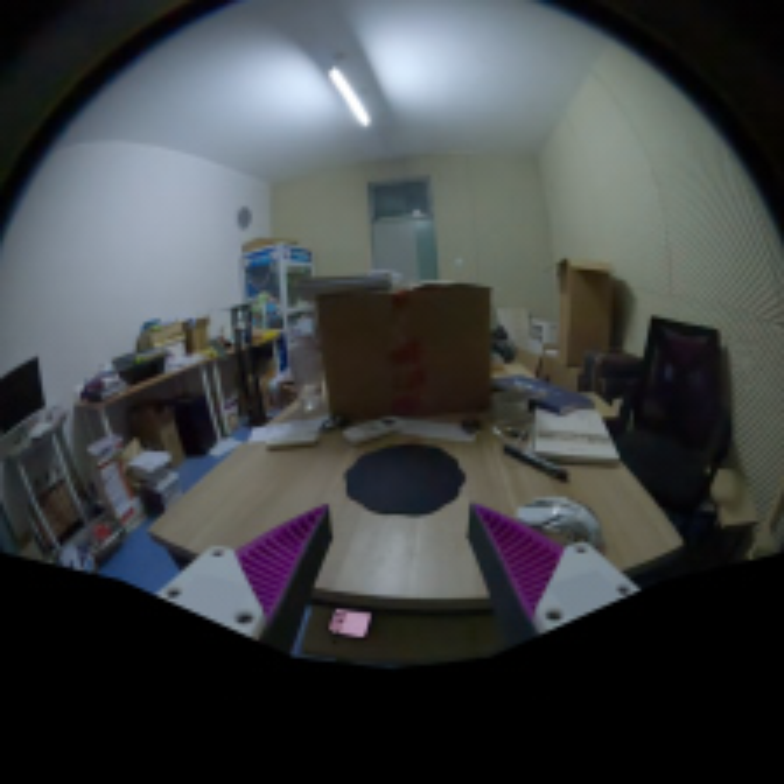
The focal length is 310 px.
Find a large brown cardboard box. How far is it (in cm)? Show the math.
Position in the image: (421, 348)
Edges: (324, 355), (488, 346)
Span in pixels = sqrt((488 - 324)^2 + (355 - 346)^2) = 164 px
Real span: about 39.8 cm
Distance from the camera = focal length * real span / span in pixels = 310 * 39.8 / 164 = 75.2 cm
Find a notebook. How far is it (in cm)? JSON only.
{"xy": [579, 435], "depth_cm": 52.9}
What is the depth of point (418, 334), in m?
0.706
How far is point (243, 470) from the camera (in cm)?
54.1
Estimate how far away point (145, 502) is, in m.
1.303
